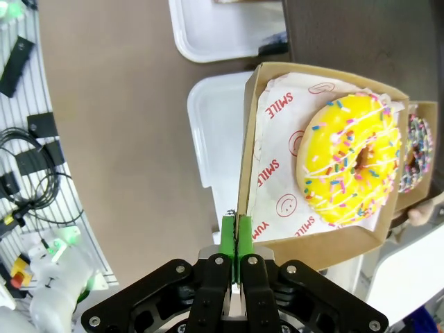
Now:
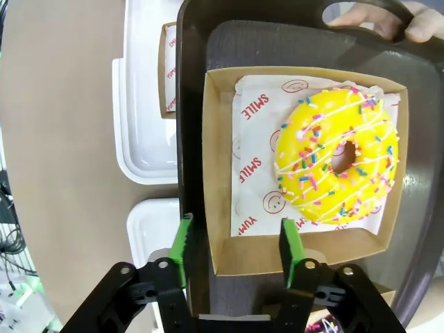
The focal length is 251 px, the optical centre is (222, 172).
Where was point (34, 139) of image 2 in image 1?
[80, 49]
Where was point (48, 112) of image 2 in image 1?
[97, 21]
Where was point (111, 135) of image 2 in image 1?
[163, 29]
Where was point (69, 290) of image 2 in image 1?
[118, 210]
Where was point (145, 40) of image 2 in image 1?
out of view
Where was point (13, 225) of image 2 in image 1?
[42, 172]
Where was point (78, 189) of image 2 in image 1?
[130, 85]
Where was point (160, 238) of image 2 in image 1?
[217, 120]
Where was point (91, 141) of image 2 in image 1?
[143, 38]
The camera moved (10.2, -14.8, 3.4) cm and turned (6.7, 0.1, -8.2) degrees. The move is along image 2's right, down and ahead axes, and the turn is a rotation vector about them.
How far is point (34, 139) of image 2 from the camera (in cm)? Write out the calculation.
Same point in image 1: (80, 49)
Lens distortion: too large to triangulate
Estimated depth ≈ 33.6 cm
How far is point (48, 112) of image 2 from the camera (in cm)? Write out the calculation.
Same point in image 1: (97, 21)
Lens distortion: too large to triangulate
Estimated depth ≈ 32.9 cm
